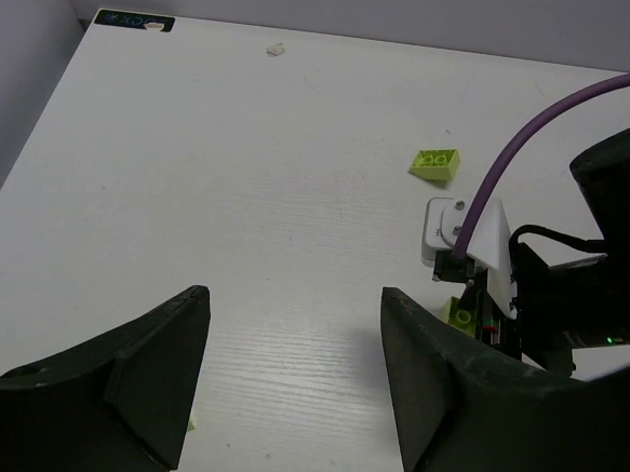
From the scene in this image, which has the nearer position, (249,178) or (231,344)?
(231,344)

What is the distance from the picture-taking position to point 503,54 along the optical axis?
64.5cm

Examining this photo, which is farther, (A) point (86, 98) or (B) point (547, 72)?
(B) point (547, 72)

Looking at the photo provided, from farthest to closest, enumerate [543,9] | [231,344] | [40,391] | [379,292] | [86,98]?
[543,9]
[86,98]
[379,292]
[231,344]
[40,391]

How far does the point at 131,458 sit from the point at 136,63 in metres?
0.600

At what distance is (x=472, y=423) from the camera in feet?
0.212

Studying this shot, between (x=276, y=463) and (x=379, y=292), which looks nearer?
(x=276, y=463)

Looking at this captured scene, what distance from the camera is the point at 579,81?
2.063 ft

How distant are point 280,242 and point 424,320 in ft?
1.144

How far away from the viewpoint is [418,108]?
0.571 meters

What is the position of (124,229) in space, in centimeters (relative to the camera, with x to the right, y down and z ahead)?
(-20.1, -0.7, 44.3)

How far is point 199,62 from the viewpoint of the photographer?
584 millimetres

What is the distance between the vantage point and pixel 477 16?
601 millimetres

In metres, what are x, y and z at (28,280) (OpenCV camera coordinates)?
(-0.281, 0.043, 0.406)

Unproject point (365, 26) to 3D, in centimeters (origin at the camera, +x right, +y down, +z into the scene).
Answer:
(7.4, -30.6, 62.6)

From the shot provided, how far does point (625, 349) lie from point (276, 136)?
1.446 ft

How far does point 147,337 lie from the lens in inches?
3.72

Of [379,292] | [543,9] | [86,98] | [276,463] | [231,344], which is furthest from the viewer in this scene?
[543,9]

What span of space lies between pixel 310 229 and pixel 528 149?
31.1cm

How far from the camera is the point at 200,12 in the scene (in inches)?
24.67

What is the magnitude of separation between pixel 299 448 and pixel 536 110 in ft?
1.737

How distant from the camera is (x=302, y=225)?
464 millimetres
